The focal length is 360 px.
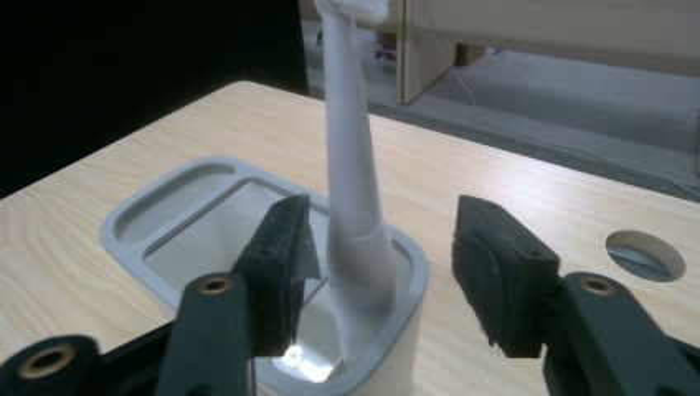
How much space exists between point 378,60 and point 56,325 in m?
2.294

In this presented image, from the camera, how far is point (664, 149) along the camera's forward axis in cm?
143.3

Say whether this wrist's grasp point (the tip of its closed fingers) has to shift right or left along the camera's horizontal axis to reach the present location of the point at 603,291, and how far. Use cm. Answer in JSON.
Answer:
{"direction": "right", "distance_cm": 3.7}

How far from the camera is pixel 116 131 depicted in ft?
2.766

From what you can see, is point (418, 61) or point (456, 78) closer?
point (418, 61)

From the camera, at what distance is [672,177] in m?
1.315

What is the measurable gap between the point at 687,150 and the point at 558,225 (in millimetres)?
1633

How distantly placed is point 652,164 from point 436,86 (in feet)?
3.382

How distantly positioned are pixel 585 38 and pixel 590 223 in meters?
1.277

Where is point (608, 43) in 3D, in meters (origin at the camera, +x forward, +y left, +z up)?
(1.221, -0.888, 0.528)

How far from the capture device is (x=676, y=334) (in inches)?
8.83

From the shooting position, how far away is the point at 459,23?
4.779 feet

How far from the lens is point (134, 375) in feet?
0.199

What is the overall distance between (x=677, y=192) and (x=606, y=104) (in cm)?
62.6

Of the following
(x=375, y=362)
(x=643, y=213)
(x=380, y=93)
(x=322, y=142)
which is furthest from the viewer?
(x=380, y=93)

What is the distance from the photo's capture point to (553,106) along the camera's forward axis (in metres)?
1.735

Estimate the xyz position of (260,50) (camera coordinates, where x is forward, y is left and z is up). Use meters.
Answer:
(1.118, 0.279, 0.461)

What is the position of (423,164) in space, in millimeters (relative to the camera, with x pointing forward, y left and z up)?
(372, -77, 35)

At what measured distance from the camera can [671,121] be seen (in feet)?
5.167

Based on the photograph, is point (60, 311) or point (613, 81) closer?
point (60, 311)

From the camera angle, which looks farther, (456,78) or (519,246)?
(456,78)

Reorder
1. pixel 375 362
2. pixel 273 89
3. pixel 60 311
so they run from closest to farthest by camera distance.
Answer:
pixel 375 362 < pixel 60 311 < pixel 273 89

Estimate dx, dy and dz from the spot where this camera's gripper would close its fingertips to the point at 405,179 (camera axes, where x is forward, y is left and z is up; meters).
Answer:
(0.244, -0.046, 0.025)

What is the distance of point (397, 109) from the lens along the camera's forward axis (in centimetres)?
182.0

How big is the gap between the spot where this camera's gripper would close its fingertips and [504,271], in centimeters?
4.5

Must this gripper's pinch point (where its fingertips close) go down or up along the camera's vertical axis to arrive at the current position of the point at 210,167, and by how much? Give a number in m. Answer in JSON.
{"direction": "up", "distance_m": 0.024}

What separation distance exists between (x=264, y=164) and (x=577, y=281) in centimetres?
35.6
